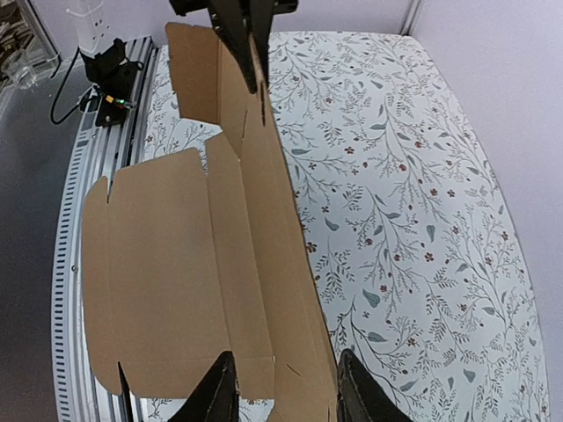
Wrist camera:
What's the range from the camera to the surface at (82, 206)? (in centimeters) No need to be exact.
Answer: 46cm
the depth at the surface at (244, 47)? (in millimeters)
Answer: 173mm
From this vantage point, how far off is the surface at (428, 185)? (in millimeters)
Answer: 512mm
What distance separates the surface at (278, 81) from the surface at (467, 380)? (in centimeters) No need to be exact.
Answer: 67cm
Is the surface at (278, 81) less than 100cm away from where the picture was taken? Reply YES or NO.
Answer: YES
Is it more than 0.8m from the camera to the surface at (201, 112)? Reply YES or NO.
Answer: NO
